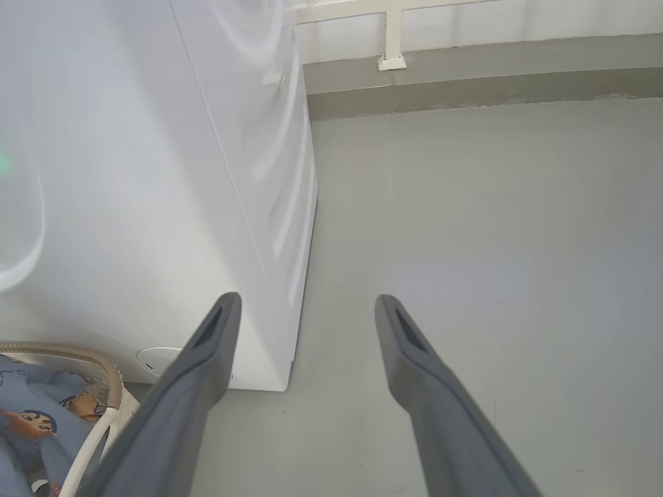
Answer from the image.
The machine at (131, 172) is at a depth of 6 inches.
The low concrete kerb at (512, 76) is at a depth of 27 inches.
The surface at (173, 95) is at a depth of 6 inches.
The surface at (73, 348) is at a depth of 12 inches.
